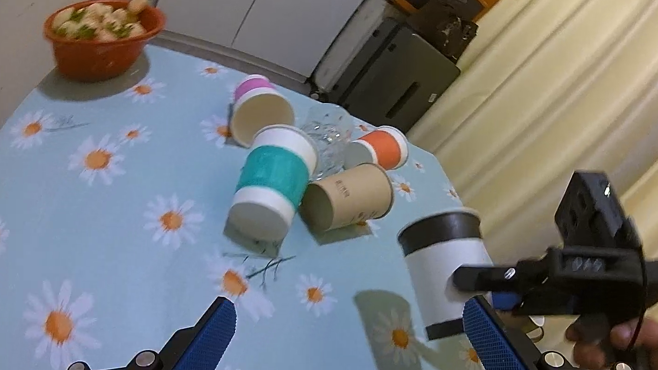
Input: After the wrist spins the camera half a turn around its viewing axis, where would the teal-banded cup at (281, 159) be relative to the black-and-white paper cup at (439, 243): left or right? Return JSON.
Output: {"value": "right"}
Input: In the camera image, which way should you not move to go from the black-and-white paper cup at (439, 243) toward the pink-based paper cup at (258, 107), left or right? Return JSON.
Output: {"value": "right"}
